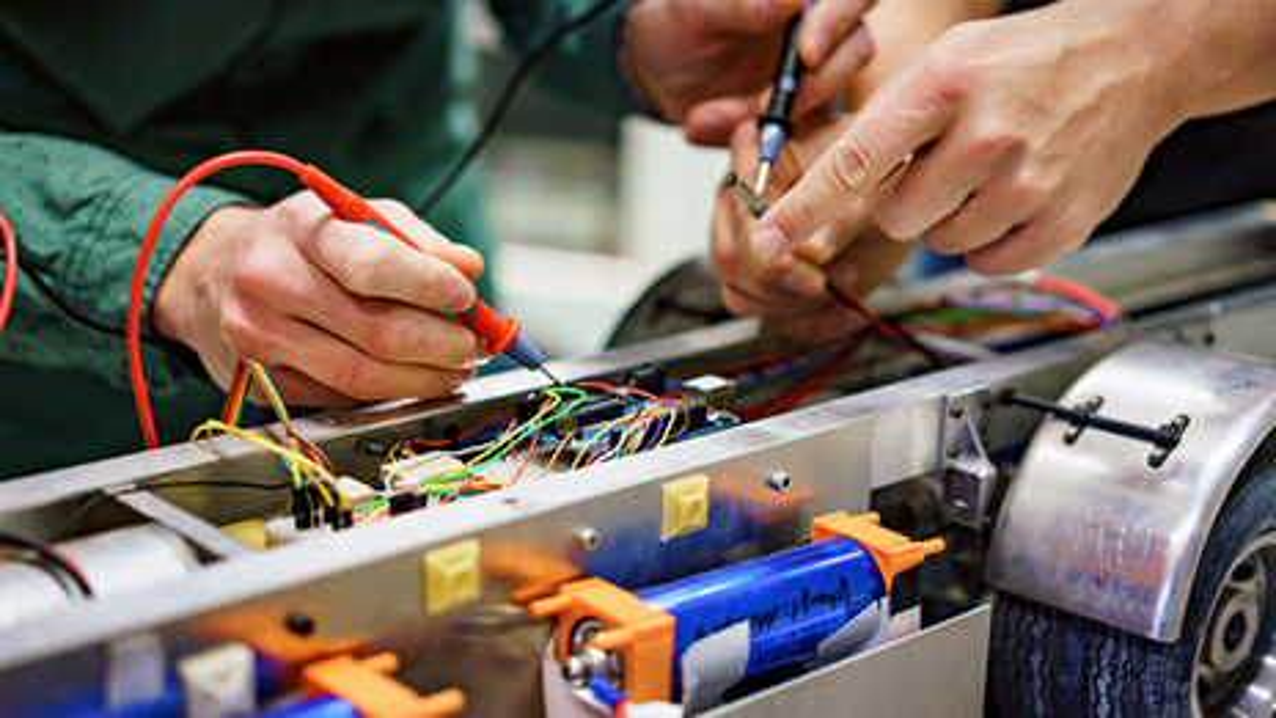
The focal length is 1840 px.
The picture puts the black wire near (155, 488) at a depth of 29.2 inches.
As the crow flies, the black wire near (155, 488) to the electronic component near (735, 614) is 9.4 inches.
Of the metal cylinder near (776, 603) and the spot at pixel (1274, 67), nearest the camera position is the metal cylinder near (776, 603).
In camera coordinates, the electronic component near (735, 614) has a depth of 27.8 inches.
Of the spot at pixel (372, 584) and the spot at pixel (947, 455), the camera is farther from the spot at pixel (947, 455).
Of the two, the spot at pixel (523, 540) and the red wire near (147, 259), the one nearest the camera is the spot at pixel (523, 540).
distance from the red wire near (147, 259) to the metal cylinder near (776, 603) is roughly 12.3 inches
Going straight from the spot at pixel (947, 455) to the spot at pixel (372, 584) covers 12.3 inches.
